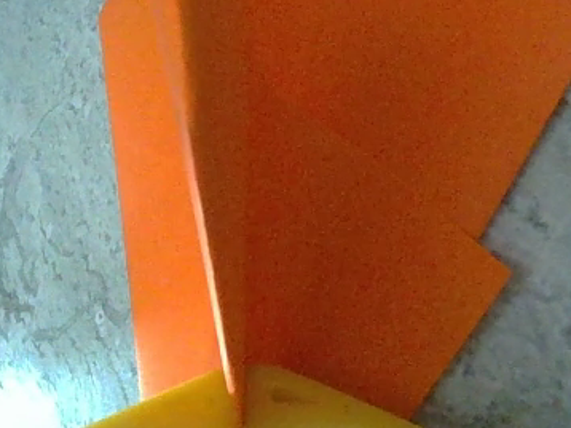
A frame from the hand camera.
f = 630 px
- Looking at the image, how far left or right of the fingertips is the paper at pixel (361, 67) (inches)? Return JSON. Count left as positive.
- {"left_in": -0.7}
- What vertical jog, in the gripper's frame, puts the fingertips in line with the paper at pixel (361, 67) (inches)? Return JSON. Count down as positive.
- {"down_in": -1.8}
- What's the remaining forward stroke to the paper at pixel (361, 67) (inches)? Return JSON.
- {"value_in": 0.7}
